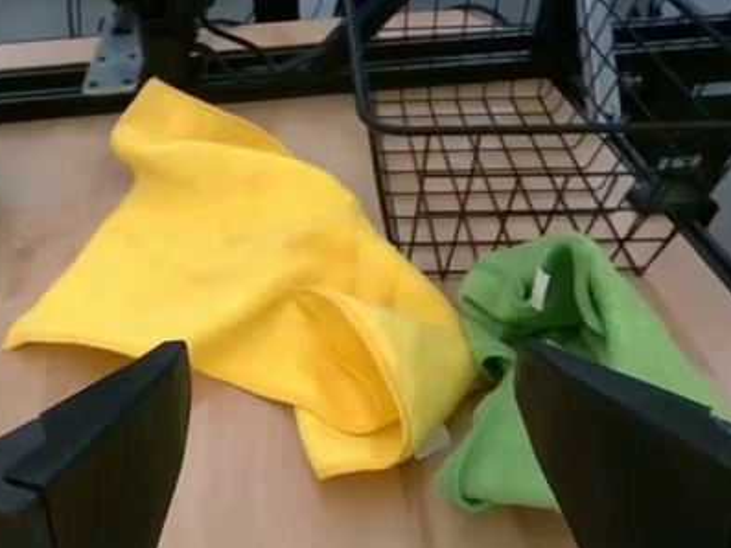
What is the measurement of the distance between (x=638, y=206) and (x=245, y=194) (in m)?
0.283

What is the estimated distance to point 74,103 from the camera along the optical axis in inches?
20.71

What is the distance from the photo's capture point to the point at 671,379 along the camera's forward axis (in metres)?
0.265

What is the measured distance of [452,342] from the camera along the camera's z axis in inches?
12.73

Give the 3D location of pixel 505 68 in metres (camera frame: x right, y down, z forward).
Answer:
(0.133, -0.198, 0.591)

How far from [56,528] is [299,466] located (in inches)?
9.89

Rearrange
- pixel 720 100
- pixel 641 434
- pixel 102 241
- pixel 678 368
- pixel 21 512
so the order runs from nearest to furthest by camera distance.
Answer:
1. pixel 21 512
2. pixel 641 434
3. pixel 678 368
4. pixel 102 241
5. pixel 720 100

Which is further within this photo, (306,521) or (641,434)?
(306,521)

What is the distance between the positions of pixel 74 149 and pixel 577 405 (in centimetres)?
51.2

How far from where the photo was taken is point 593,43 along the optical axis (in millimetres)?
533

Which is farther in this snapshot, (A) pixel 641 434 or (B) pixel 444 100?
(B) pixel 444 100

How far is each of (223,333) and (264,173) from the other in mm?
129

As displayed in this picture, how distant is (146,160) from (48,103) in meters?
0.177

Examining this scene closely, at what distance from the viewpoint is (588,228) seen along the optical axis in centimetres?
43.3

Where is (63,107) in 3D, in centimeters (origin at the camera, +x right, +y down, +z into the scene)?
(-28.0, -15.5, 52.6)

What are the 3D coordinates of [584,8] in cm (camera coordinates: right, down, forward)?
(18.8, -23.1, 53.8)

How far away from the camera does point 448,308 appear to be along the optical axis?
0.351 metres

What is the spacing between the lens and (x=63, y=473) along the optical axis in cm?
6.0

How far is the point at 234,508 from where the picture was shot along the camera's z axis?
0.281m

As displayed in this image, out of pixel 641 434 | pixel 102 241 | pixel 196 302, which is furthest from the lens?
pixel 102 241

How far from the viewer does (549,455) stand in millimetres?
99

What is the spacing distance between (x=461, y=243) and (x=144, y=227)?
223 mm

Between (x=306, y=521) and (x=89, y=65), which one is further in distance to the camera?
(x=89, y=65)
